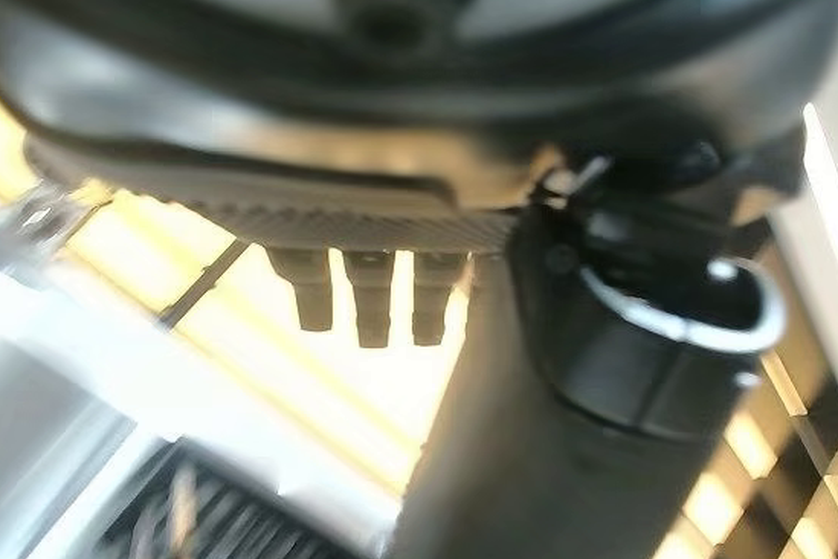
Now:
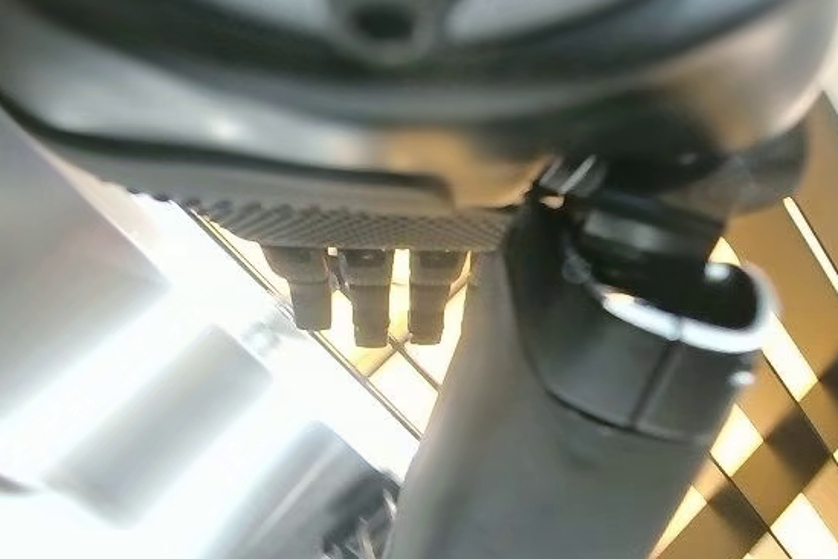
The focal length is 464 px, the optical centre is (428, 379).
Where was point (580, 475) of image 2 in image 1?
on the gripper
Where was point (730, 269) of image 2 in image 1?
on the gripper
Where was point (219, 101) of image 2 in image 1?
on the gripper
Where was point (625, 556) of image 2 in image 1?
on the gripper
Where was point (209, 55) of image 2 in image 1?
on the gripper
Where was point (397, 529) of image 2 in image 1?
on the gripper
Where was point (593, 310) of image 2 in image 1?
on the gripper
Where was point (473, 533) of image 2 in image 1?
moved
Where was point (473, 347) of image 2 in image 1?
on the gripper
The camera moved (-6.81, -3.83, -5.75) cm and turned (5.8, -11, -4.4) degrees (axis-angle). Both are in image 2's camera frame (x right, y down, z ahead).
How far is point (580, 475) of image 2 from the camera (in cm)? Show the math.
In image 1: it moves with the camera, so can't triangulate
Depth by eye ≈ 5.9 cm
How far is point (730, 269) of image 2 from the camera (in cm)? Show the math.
In image 1: it moves with the camera, so can't triangulate
Depth by eye ≈ 5.0 cm
